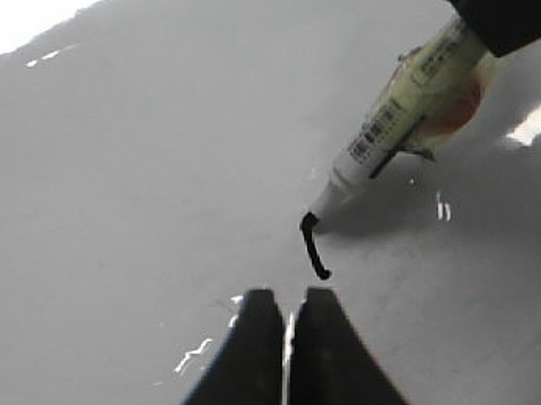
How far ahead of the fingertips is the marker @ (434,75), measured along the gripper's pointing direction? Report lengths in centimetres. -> 12.0 centimetres
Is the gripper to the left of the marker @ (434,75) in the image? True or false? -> true
